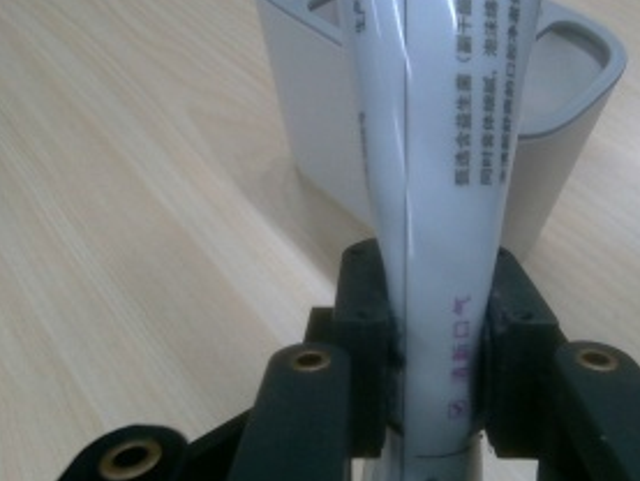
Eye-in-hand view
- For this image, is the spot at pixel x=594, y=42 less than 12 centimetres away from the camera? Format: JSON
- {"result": false}
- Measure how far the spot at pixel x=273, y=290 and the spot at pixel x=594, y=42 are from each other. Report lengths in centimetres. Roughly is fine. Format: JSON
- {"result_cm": 18}
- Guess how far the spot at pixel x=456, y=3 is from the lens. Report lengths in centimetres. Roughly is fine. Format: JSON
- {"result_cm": 6}
